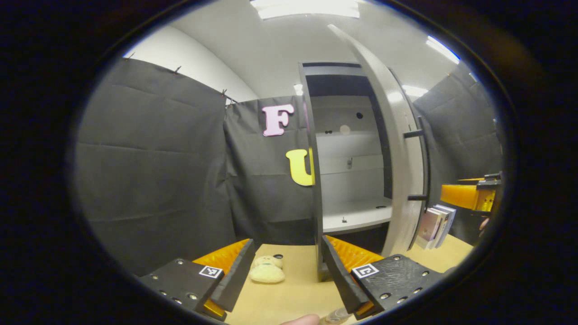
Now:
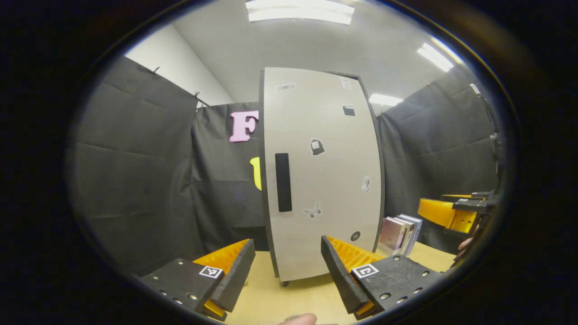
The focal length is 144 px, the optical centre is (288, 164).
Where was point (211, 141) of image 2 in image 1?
[244, 136]
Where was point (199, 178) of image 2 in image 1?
[234, 173]
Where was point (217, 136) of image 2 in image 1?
[250, 131]
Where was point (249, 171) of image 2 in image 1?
[286, 164]
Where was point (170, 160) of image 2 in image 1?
[204, 157]
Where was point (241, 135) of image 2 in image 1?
[275, 129]
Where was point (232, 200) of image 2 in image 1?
[270, 194]
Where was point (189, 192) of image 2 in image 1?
[225, 188]
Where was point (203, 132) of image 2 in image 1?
[236, 127]
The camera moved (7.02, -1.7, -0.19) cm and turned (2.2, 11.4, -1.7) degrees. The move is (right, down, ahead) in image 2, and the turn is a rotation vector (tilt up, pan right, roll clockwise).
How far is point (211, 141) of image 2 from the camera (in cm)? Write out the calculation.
Match in image 1: (244, 136)
Lens distortion: too large to triangulate
Estimated depth ≈ 115.5 cm
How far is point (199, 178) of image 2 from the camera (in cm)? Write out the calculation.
Match in image 1: (234, 173)
Lens distortion: too large to triangulate
Estimated depth ≈ 104.4 cm
